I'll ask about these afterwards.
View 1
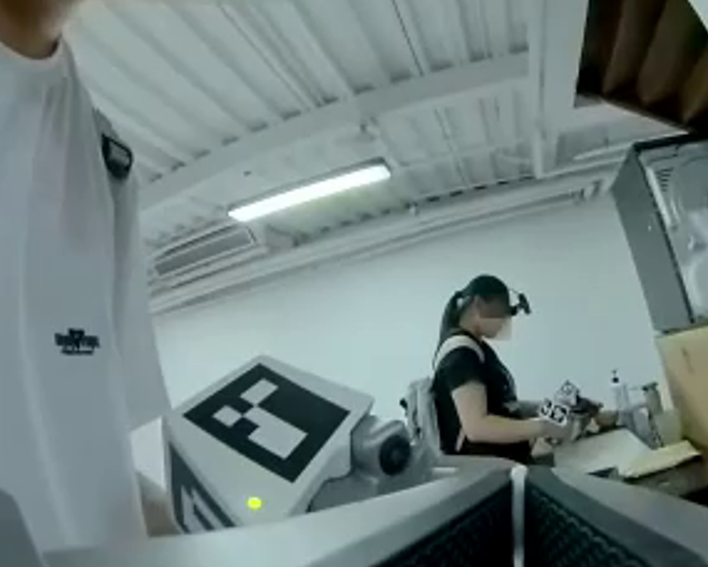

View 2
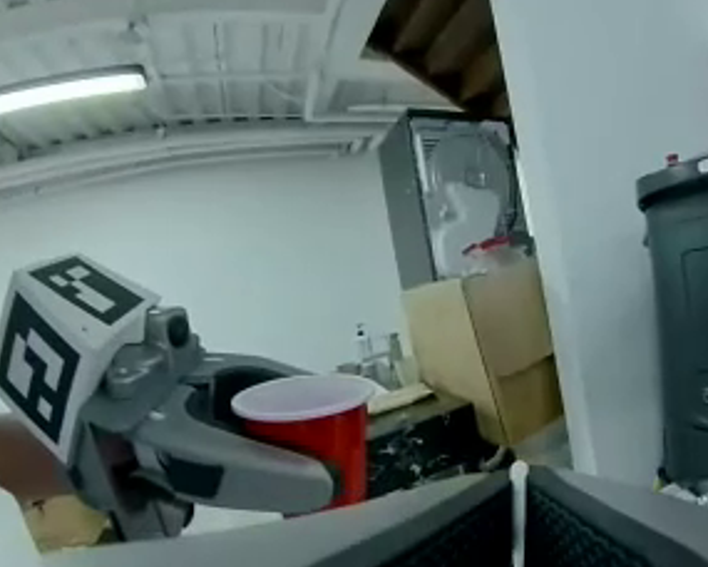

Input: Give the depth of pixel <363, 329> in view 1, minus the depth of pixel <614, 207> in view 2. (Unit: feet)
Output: 9.4 ft
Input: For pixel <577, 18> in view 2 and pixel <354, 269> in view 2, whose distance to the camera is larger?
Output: pixel <354, 269> in view 2
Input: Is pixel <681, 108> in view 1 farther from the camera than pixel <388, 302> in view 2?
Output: no
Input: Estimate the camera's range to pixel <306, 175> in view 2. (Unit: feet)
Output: 11.6 ft
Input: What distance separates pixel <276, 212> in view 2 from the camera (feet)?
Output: 11.4 ft
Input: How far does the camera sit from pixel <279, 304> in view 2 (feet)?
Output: 11.2 ft
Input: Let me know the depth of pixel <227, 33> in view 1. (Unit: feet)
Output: 5.8 ft
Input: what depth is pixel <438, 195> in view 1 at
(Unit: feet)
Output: 11.3 ft
